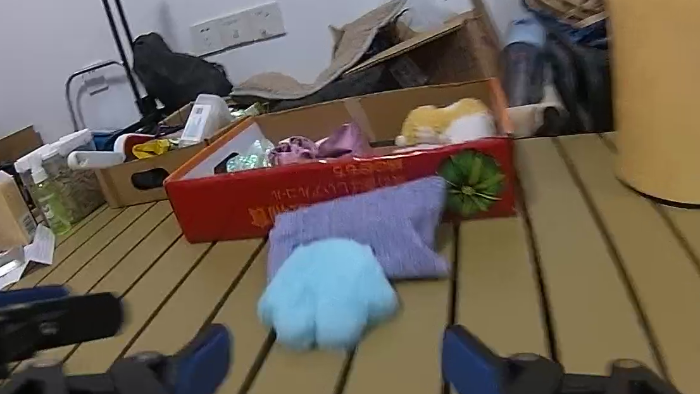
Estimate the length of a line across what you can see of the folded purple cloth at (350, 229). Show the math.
Physical span ≈ 13.4 cm
Endpoints: (269, 231), (439, 227)
Span in pixels = sqrt((439 - 269)^2 + (231 - 227)^2) = 170 px
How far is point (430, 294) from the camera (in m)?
0.31
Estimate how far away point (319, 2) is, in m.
1.04
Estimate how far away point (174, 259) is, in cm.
44.8
